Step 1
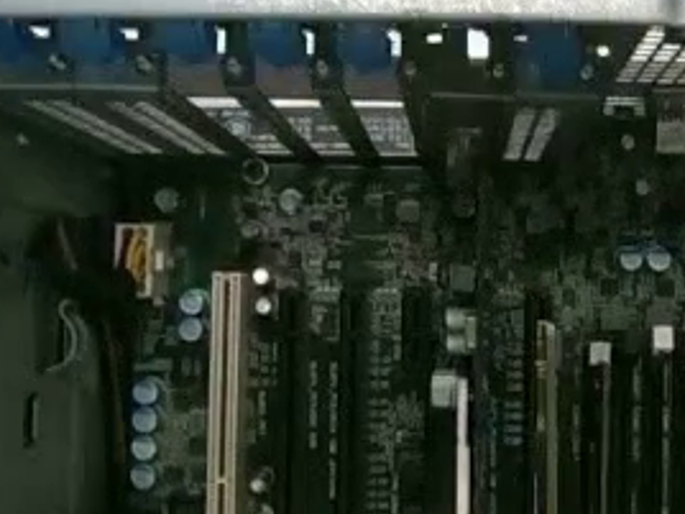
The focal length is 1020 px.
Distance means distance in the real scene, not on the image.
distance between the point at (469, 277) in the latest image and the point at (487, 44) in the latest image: 11.9 centimeters
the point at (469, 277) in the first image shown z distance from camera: 33.8 centimeters
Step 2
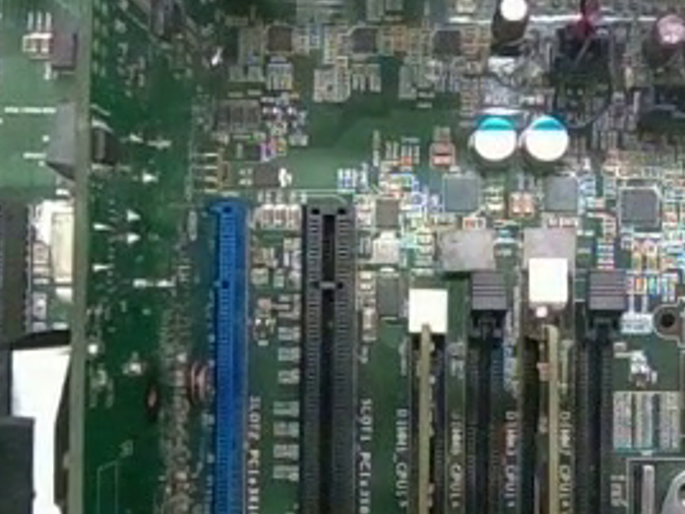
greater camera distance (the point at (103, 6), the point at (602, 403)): The point at (602, 403)
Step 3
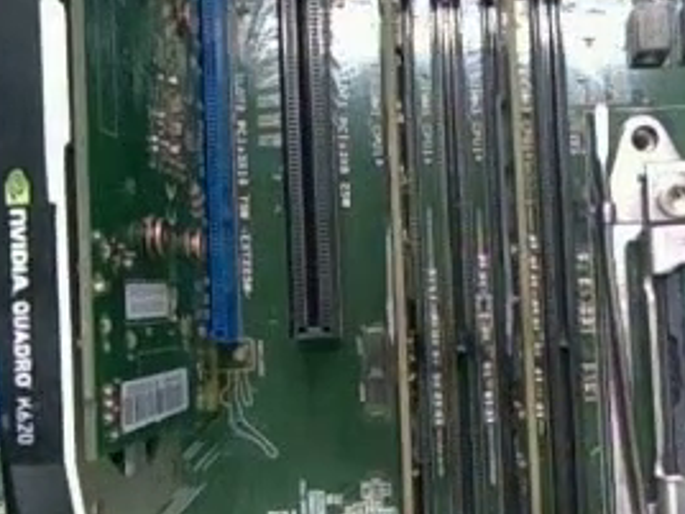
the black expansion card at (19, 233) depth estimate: 14.2 centimeters
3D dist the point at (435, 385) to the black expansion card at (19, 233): 9.0 centimeters
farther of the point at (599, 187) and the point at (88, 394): The point at (599, 187)
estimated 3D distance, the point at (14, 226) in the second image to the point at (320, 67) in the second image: 6.3 centimeters
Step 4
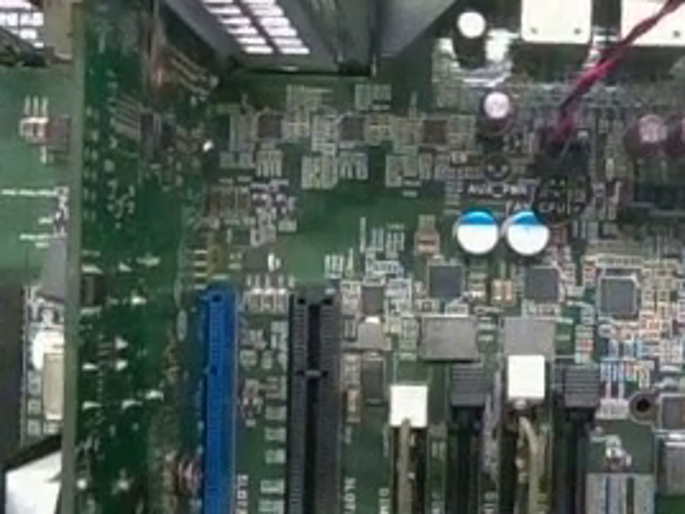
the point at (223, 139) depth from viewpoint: 20.2 centimeters
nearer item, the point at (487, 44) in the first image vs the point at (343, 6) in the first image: The point at (343, 6) in the first image
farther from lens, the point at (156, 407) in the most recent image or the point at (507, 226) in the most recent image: The point at (507, 226) in the most recent image
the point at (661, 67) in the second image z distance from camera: 18.5 centimeters
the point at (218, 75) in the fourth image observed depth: 19.1 centimeters
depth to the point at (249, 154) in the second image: 19.5 centimeters
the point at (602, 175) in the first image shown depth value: 33.6 centimeters
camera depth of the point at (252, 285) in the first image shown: 34.3 centimeters
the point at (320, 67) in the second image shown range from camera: 19.4 centimeters
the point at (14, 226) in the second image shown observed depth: 19.5 centimeters
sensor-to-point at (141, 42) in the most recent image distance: 15.0 centimeters
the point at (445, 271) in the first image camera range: 34.0 centimeters
